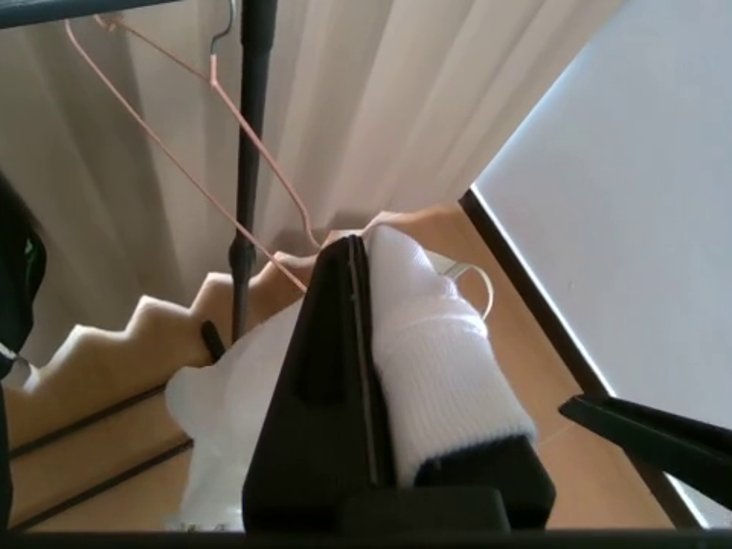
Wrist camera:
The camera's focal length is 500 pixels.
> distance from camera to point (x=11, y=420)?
About 114.4 cm
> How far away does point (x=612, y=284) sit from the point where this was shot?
About 138.7 cm
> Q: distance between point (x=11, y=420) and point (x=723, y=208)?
About 168.2 cm
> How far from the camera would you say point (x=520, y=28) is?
About 101.9 cm
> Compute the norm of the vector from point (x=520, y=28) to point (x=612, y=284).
About 72.8 cm
